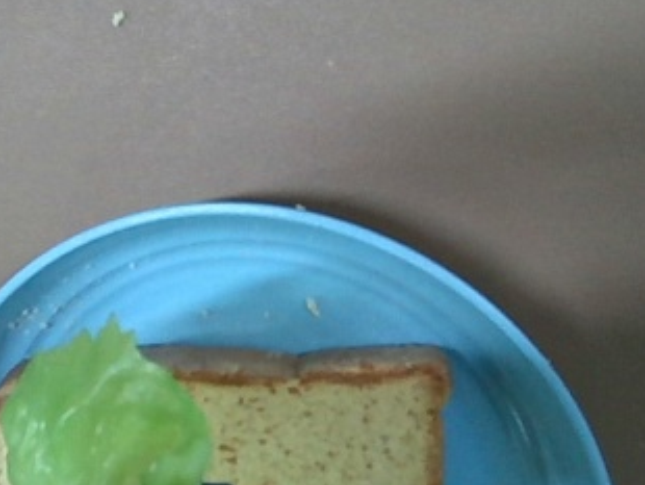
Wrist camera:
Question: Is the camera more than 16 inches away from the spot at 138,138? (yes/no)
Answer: no

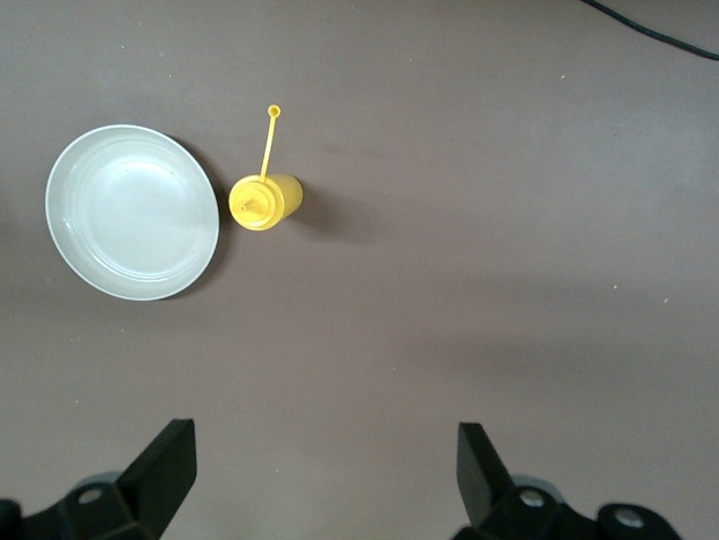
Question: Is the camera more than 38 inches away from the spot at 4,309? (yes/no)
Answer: no

